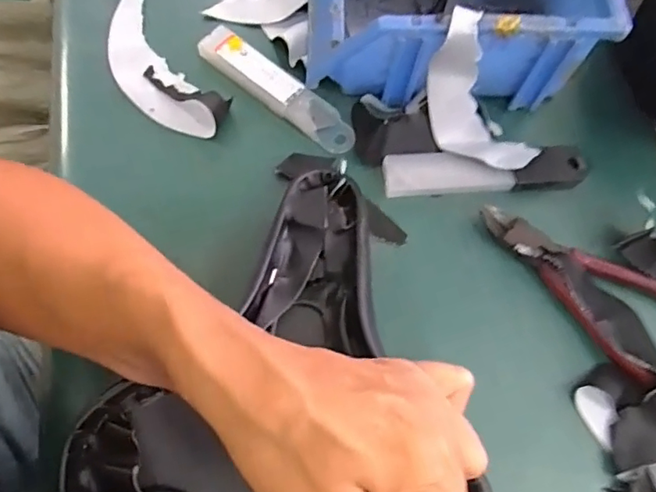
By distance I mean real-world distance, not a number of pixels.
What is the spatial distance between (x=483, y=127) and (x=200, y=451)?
0.26m

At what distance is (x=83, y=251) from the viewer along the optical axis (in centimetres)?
21.9

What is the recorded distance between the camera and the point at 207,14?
40.0cm

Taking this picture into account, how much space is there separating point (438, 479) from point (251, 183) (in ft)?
0.74

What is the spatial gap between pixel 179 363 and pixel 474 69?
0.25 meters

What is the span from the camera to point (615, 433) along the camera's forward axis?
30.9cm

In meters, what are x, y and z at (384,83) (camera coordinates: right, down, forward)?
(0.037, -0.107, 0.367)

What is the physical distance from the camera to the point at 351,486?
182 millimetres

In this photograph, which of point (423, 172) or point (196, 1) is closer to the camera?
point (423, 172)

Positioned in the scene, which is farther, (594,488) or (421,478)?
(594,488)

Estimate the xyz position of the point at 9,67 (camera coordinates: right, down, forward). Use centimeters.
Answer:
(-49.8, -27.9, 83.5)

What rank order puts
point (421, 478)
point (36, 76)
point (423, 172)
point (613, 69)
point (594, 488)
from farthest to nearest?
1. point (36, 76)
2. point (613, 69)
3. point (423, 172)
4. point (594, 488)
5. point (421, 478)

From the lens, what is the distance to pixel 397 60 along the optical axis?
33.7cm

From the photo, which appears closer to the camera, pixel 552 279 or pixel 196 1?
pixel 552 279

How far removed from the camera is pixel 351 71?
1.152 ft

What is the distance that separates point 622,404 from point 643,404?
0.034 ft

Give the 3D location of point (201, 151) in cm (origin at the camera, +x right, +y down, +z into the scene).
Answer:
(-8.4, -6.3, 36.2)

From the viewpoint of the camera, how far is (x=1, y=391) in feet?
1.31

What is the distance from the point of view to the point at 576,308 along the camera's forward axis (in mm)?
326

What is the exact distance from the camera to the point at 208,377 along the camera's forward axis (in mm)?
191

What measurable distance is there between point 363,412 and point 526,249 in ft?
0.61

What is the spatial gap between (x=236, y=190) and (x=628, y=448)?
0.27 m

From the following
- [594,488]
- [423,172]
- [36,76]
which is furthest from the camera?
[36,76]
